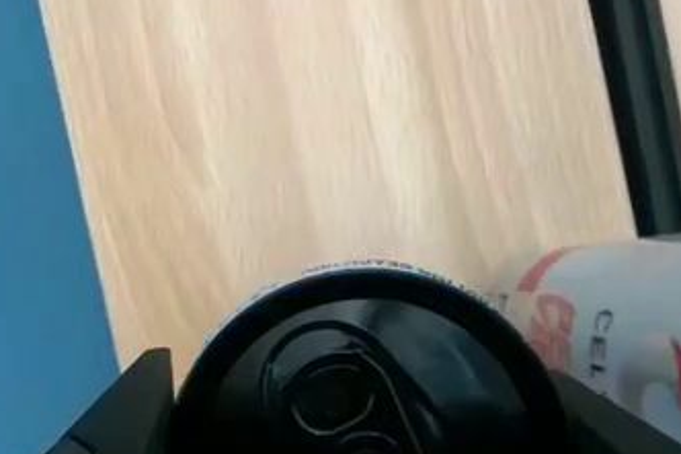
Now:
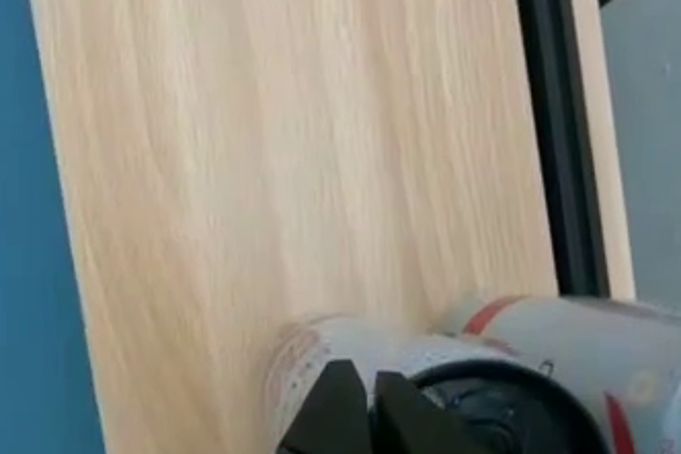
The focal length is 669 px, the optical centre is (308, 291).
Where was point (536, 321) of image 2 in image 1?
[594, 267]
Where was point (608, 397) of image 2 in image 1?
[675, 346]
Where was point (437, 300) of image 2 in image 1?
[494, 261]
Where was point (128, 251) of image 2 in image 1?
[147, 226]
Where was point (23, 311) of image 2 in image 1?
[56, 297]
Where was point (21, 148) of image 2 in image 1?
[45, 130]
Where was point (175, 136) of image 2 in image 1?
[190, 99]
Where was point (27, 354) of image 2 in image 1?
[63, 342]
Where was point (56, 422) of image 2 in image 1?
hidden
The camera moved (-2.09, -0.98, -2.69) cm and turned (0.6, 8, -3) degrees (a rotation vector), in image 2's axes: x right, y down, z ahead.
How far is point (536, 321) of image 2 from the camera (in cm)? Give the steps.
Same point in image 1: (594, 267)
Lens distortion: small
With the camera's turn undone = (594, 267) rotated by (-0.6, -8, 3) degrees = (490, 287)
Shift in x = 490 − 536 = -46 px
Pixels from centre = 490 − 308 = 182 px
Depth = (focal length × move right − pixels from centre × move ahead) ÷ shift = (669 × (-2.09) − 182 × (-2.69)) ÷ (-46) = (-1398.21 − (-489.58)) ÷ (-46) = -908.63 ÷ (-46) = 19.8 cm
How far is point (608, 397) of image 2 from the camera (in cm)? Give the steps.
Same point in image 1: (675, 346)
Lens distortion: small
With the camera's turn undone = (675, 346) rotated by (-0.6, -8, 3) degrees = (559, 365)
Shift in x = 559 − 608 = -49 px
Pixels from centre = 559 − 308 = 251 px
Depth = (focal length × move right − pixels from centre × move ahead) ÷ shift = (669 × (-2.09) − 251 × (-2.69)) ÷ (-49) = (-1398.21 − (-675.19)) ÷ (-49) = -723.02 ÷ (-49) = 14.8 cm
